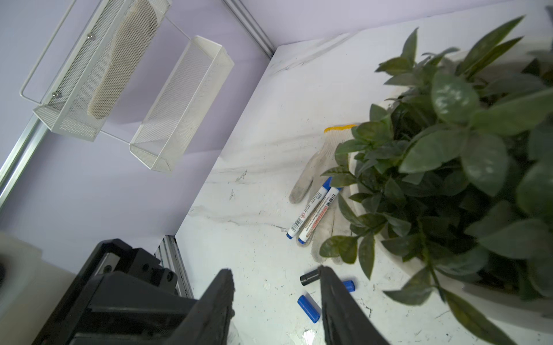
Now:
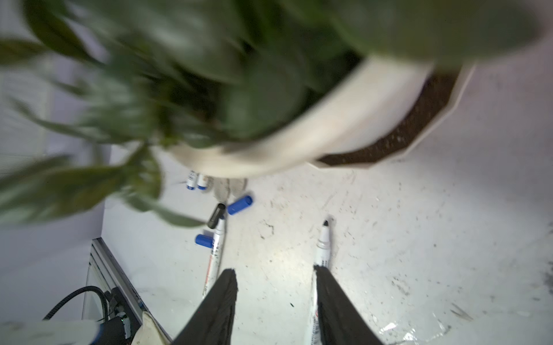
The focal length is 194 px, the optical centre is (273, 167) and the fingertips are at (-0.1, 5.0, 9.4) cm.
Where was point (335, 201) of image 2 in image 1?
[452, 317]
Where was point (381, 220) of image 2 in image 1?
out of view
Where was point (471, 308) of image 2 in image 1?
out of view
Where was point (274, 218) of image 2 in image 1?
[374, 302]
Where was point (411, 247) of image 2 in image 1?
out of view
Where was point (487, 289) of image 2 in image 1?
out of view
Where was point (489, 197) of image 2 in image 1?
out of view
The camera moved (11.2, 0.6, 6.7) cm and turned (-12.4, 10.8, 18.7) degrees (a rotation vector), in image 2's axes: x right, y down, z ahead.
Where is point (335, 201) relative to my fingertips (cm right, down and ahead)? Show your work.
Same point in image 1: (452, 317)
Lens distortion: small
Without the rotation = (452, 317) rotated by (12.4, -10.8, -18.7) degrees = (405, 201)
Parallax in x = 405 − 335 = 70 px
Pixels from centre = 405 − 273 = 132 px
Depth = (focal length × move right − pixels from centre × move ahead) / parallax = (194 × 11.2 − 132 × 6.7) / 70 = (2172.8 − 884.4) / 70 = 1288.4 / 70 = 18.4 cm
Right of the camera ≈ 5.9 cm
Down from the camera ≈ 3.0 cm
Offset = (right, down, depth) − fingertips = (5.9, 3.0, 18.4) − (-0.1, 5.0, 9.4) = (6.0, -2.0, 9.0) cm
Would closing now pinch that exact spot? no
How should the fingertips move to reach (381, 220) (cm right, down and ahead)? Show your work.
Same point in image 1: out of view, so can't triangulate
Depth by eye ≈ 16.4 cm
Right of the camera ≈ 9.2 cm
Down from the camera ≈ 4.2 cm
Offset = (right, down, depth) − fingertips = (9.2, 4.2, 16.4) − (-0.1, 5.0, 9.4) = (9.3, -0.8, 7.0) cm
Would closing now pinch that exact spot? no
